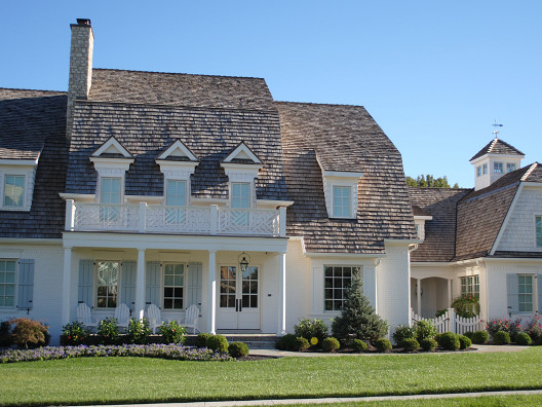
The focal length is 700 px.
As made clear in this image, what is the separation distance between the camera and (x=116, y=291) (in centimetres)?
2384

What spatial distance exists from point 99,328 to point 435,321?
41.3ft

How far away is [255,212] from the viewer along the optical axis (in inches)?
913

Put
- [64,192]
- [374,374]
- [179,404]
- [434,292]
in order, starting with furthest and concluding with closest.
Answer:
[434,292], [64,192], [374,374], [179,404]

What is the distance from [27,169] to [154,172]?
4.23m

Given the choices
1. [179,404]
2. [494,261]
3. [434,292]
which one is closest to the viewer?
[179,404]

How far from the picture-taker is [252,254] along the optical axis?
24.8 metres

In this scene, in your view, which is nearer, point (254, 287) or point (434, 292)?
point (254, 287)

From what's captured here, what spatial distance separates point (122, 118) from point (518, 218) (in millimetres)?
16130

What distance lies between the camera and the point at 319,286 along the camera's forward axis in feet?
80.7

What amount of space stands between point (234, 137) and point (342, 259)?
5.96 m

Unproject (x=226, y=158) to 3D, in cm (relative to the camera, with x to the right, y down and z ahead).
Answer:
(-157, -157, 2469)

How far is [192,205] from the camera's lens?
24285mm

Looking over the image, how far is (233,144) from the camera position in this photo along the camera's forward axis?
2558 centimetres

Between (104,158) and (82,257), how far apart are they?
11.1 ft

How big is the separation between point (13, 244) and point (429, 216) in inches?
686

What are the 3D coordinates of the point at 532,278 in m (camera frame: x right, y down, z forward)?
(10.51, 3.00, 27.93)

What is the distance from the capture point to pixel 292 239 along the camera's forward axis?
81.3ft

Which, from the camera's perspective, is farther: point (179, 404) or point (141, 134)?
point (141, 134)

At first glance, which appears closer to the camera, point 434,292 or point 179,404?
point 179,404

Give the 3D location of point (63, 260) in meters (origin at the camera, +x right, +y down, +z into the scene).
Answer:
(-6.95, 1.91, 23.63)

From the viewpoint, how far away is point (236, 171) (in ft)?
81.2

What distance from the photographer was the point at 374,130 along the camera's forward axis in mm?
29122
